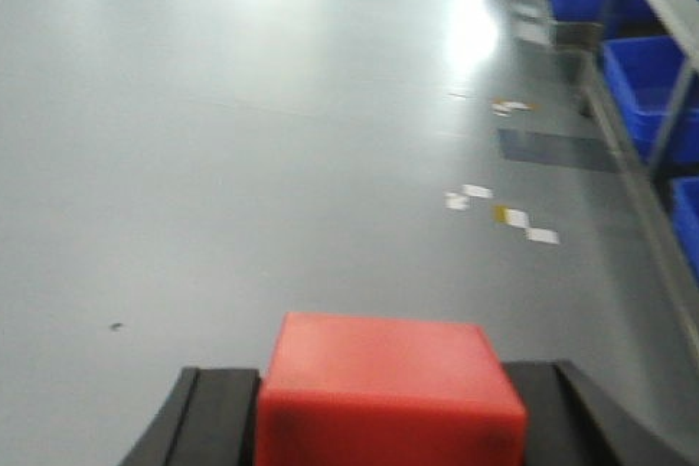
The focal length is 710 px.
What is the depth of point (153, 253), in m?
1.619
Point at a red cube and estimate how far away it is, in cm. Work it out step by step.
Pixel: (394, 419)
Opposite edges: (257, 449), (520, 464)
Size in the image = sqrt((520 - 257)^2 + (464 - 449)^2) = 263 px
Physical size ≈ 3.6 cm
Distance = focal length * physical size / size in the image = 710 * 3.6 / 263 = 9.7 cm
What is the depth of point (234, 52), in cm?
245.2
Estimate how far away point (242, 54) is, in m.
2.448
